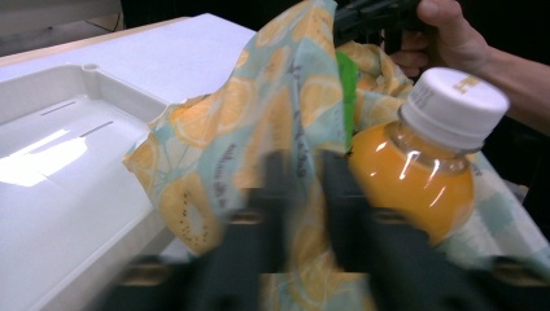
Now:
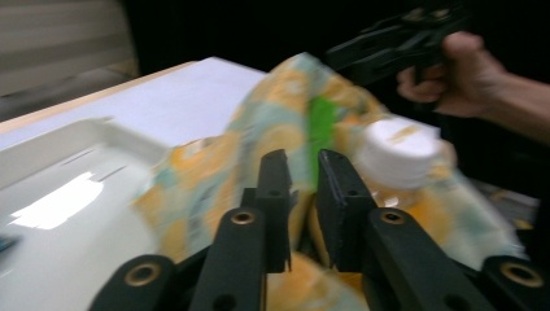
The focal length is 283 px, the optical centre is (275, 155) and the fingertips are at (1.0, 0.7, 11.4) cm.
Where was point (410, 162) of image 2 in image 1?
[478, 116]
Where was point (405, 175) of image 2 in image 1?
[467, 132]
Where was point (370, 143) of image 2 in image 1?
[421, 94]
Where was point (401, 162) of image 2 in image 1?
[467, 115]
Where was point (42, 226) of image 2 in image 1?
[18, 182]
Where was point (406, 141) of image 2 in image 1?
[470, 93]
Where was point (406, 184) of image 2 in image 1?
[465, 144]
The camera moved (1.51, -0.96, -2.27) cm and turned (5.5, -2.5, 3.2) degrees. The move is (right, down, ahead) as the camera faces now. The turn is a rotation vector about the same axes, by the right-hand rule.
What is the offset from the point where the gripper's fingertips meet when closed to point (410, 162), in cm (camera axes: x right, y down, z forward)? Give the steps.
Same point in image 1: (478, 116)
Lens distortion: small
With the camera's turn undone = (478, 116) rotated by (-5.5, 2.5, -3.2) degrees = (493, 131)
Shift in x = 493 - 410 = 83 px
Pixels from centre = 493 - 275 = 218 px
Depth = (focal length * move right - pixels from centre * move ahead) / shift = (283 * 1.51 - 218 * (-2.27)) / 83 = (427.33 - (-494.86)) / 83 = 922.19 / 83 = 11.1 cm
Right of the camera = (x - centre x) * depth / focal length = (410 - 275) * 11.1 / 283 = 5.3 cm
Down from the camera = (y - centre y) * depth / focal length = (162 - 155) * 11.1 / 283 = 0.3 cm
Offset = (right, down, depth) - fingertips = (5.3, 0.3, 11.1) - (1.0, 0.7, 11.4) = (4.3, -0.4, -0.3) cm
Would the fingertips close on that exact spot? maybe
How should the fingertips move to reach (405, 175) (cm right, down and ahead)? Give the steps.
Same point in image 1: (467, 132)
Lens distortion: small
With the camera's turn undone = (467, 132) rotated by (-5.5, 2.5, -3.2) degrees = (484, 148)
Shift in x = 484 - 405 = 79 px
Pixels from centre = 484 - 275 = 209 px
Depth = (focal length * move right - pixels from centre * move ahead) / shift = (283 * 1.51 - 209 * (-2.27)) / 79 = (427.33 - (-474.43)) / 79 = 901.76 / 79 = 11.4 cm
Right of the camera = (x - centre x) * depth / focal length = (405 - 275) * 11.4 / 283 = 5.2 cm
Down from the camera = (y - centre y) * depth / focal length = (175 - 155) * 11.4 / 283 = 0.8 cm
Offset = (right, down, depth) - fingertips = (5.2, 0.8, 11.4) - (1.0, 0.7, 11.4) = (4.2, 0.1, 0.0) cm
Would the fingertips close on that exact spot? maybe
